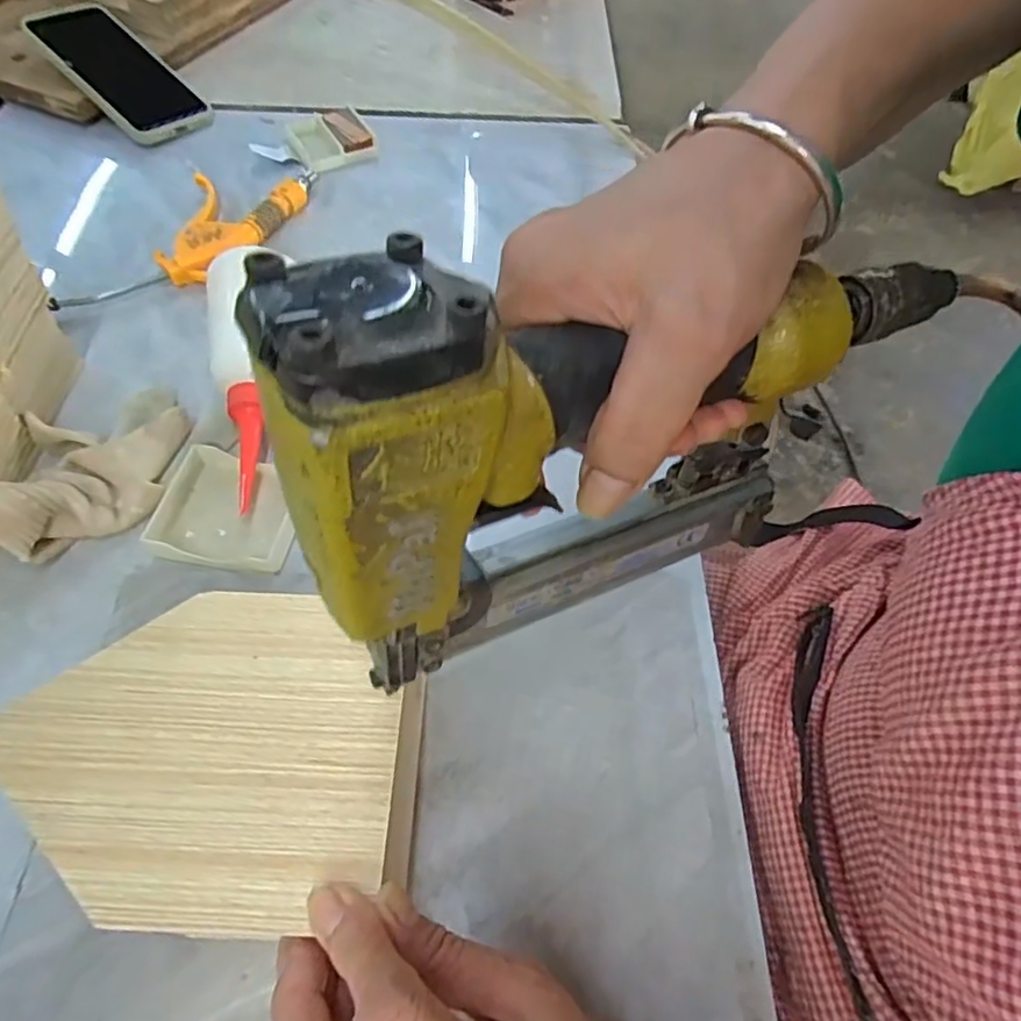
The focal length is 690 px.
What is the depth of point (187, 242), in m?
0.528
